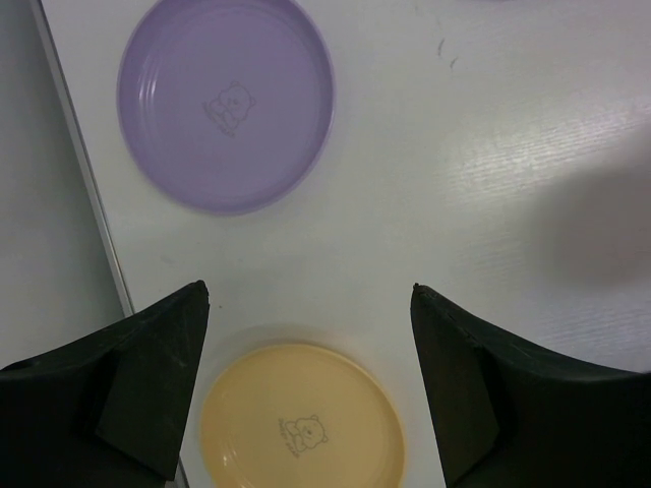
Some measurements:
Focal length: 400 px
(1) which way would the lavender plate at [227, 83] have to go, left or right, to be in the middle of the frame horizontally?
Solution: Right
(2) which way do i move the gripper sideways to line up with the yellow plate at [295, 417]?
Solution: Left
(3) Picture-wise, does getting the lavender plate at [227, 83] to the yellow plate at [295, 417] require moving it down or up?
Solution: Down
